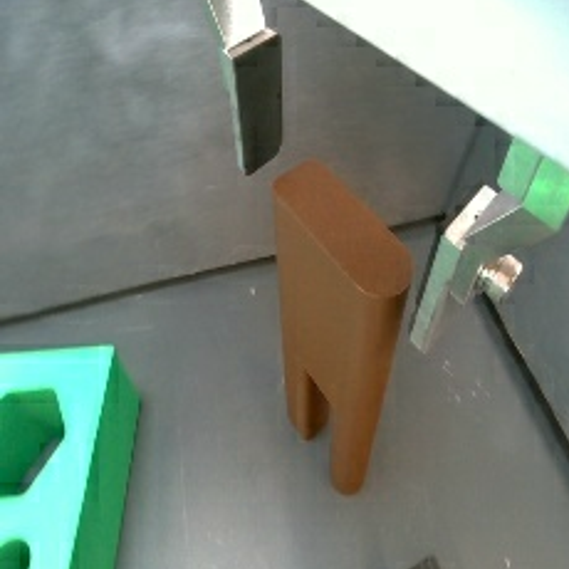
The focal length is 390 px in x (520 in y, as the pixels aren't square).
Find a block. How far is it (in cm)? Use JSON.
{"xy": [345, 275], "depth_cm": 13.4}
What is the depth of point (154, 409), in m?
0.274
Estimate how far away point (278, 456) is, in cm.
25.9
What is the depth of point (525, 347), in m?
0.283
